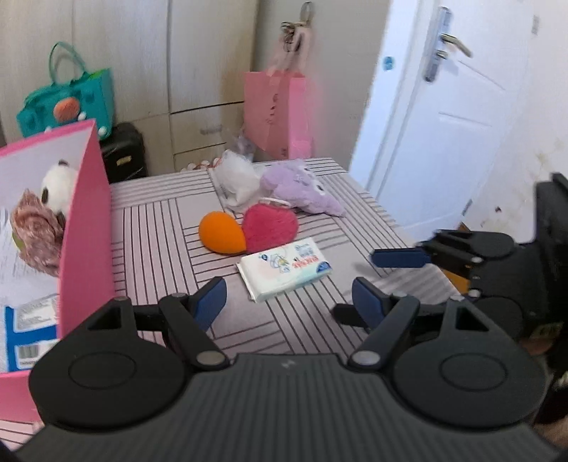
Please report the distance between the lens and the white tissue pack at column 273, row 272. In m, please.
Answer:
Approximately 0.235 meters.
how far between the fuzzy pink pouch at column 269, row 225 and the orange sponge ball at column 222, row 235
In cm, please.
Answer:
It comes to 4.8 centimeters.
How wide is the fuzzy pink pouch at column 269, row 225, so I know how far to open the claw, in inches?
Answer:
Something like 2.3 inches.
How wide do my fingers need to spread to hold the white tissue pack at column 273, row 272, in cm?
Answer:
That'd be about 4.4 centimeters.
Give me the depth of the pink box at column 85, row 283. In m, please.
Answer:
The camera is 0.130 meters from the pink box at column 85, row 283.
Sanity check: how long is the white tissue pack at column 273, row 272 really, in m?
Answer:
About 0.080 meters.
